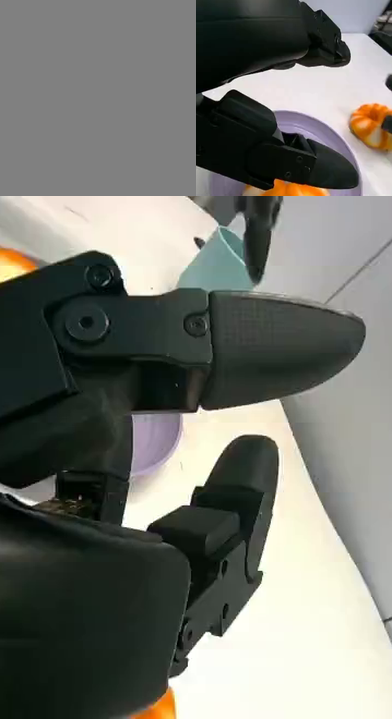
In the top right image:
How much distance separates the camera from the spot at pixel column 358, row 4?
Close to 0.546 metres.

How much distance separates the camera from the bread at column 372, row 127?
Close to 0.308 metres.

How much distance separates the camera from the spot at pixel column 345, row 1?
Close to 0.518 metres.

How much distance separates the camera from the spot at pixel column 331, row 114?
Close to 0.371 metres.

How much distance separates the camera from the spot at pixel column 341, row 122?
Close to 0.362 metres.

